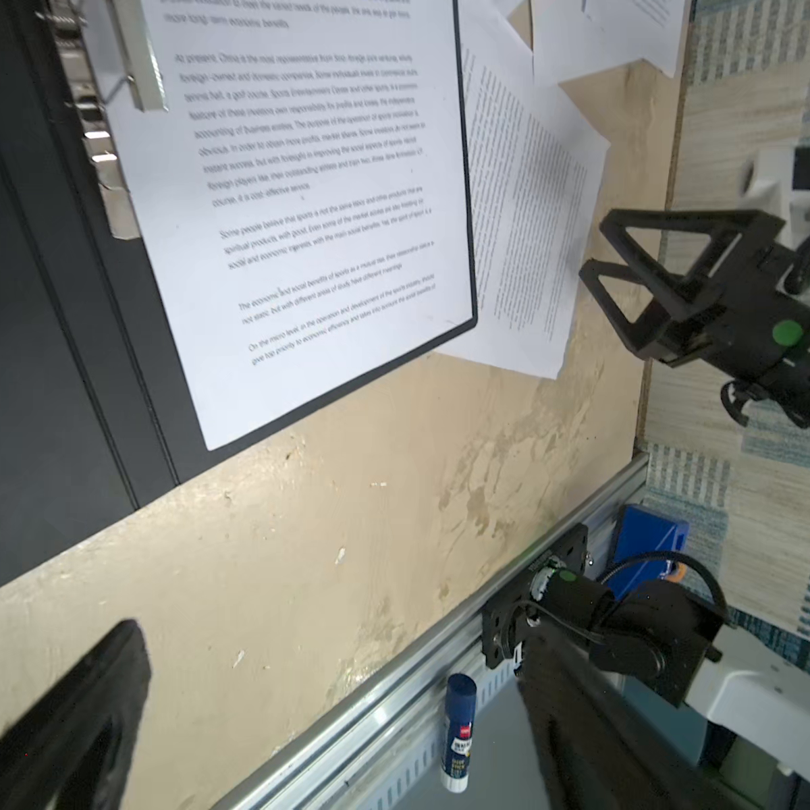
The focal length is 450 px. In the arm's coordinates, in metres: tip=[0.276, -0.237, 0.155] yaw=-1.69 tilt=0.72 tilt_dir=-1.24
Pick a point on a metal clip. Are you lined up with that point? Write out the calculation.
Metal clip: at (140, 63)
Where the gripper would land if lowered vertically: (145, 470)
Gap right in the image ≈ 0.000 m
Gap up in the image ≈ 0.143 m
Image right, in the arm's axes = (cos(yaw), sin(yaw)) = (cos(-1.69), sin(-1.69)) = (-0.119, -0.993)
Image up, in the arm's axes = (-sin(yaw), cos(yaw)) = (0.993, -0.119)
Move = gap right × image right + gap up × image up = 0.000 × (-0.119, -0.993) + 0.143 × (0.993, -0.119) = (0.142, -0.017) m
Target = tip + move = (0.276, -0.237) + (0.142, -0.017) = (0.418, -0.254) m
Distance to move = √(0.142² + (-0.017)²) = 0.143 m
Lined up (within 0.02 m)? 0.143 ≥ 0.02, so no
